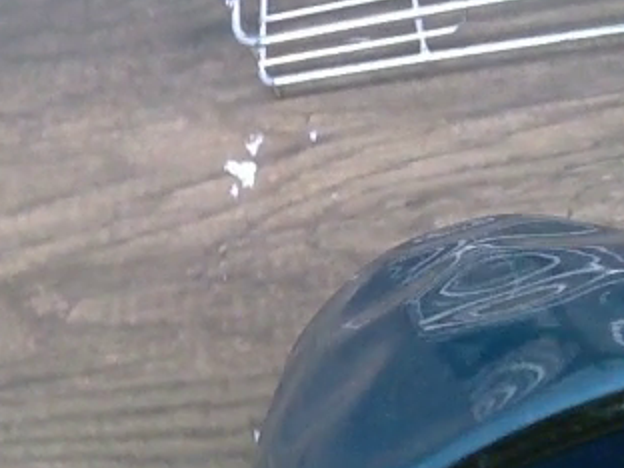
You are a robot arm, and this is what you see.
In this image, the depth of point (x=547, y=181) is roughly 29.1 cm.
Straight-line distance, point (x=227, y=391) to point (x=129, y=271): 6.7 cm.
Looking through the camera, point (x=37, y=303) is about 29.2 cm away.
Point (x=263, y=3) is at a depth of 37.4 cm.
The straight-line distance between point (x=39, y=11) and point (x=263, y=3) is 12.6 cm.
